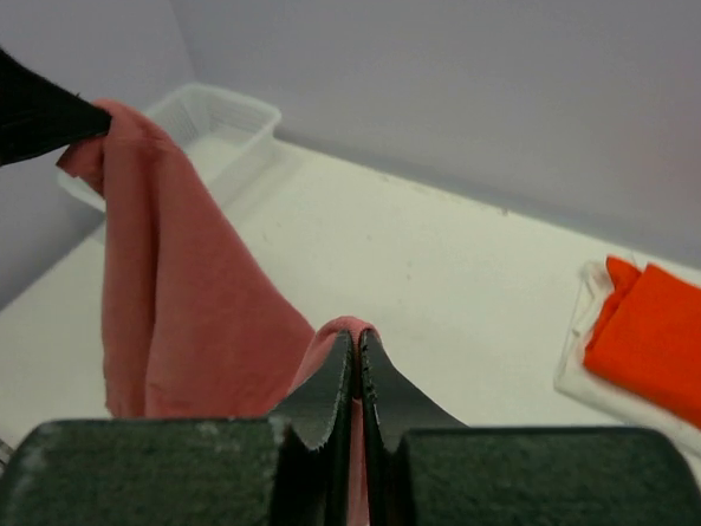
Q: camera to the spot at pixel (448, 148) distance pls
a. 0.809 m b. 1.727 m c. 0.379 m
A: a.
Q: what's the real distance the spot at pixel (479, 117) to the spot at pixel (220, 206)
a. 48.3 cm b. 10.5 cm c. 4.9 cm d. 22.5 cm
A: a.
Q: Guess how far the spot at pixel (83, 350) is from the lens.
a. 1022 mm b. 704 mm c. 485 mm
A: b.
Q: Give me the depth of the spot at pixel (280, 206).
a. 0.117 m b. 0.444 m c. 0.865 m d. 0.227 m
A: c.
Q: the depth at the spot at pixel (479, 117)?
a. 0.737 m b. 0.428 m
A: a.
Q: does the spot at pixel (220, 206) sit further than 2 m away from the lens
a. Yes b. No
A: b.
